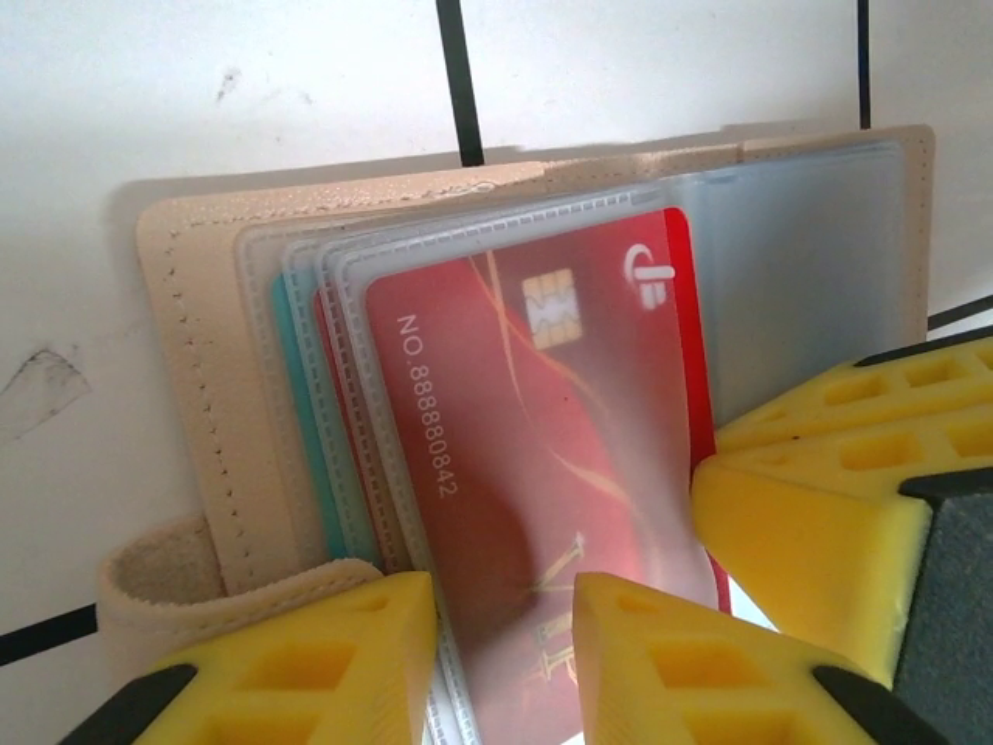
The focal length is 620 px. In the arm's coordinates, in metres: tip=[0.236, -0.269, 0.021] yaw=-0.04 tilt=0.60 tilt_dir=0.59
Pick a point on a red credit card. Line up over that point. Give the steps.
Red credit card: at (528, 419)
Going straight down, the gripper lands at: (498, 596)
Gap right in the picture ≈ 0.004 m
Gap up in the picture ≈ 0.028 m
Picture right, in the arm's axes = (cos(yaw), sin(yaw)) = (cos(-0.04), sin(-0.04)) = (0.999, -0.040)
Picture up, in the arm's axes = (-sin(yaw), cos(yaw)) = (0.040, 0.999)
Move = gap right * picture right + gap up * picture up = 0.004 * (0.999, -0.040) + 0.028 * (0.040, 0.999) = (0.005, 0.028) m
Target = tip + move = (0.236, -0.269) + (0.005, 0.028) = (0.241, -0.241) m
Distance to move = sqrt(0.005^2 + 0.028^2) = 0.028 m
Already lined up (within 0.02 m)? 0.028 >= 0.02, so no
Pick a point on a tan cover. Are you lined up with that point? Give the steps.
Tan cover: at (186, 357)
Going straight down, the gripper lands at: (498, 596)
Gap right in the picture ≈ -0.041 m
Gap up in the picture ≈ 0.038 m
Picture right, in the arm's axes = (cos(yaw), sin(yaw)) = (cos(-0.04), sin(-0.04)) = (0.999, -0.040)
Picture up, in the arm's axes = (-sin(yaw), cos(yaw)) = (0.040, 0.999)
Move = gap right * picture right + gap up * picture up = -0.041 * (0.999, -0.040) + 0.038 * (0.040, 0.999) = (-0.039, 0.040) m
Target = tip + move = (0.236, -0.269) + (-0.039, 0.040) = (0.197, -0.229) m
Distance to move = sqrt((-0.039)^2 + 0.040^2) = 0.056 m
Lined up (within 0.02 m)? 0.056 >= 0.02, so no
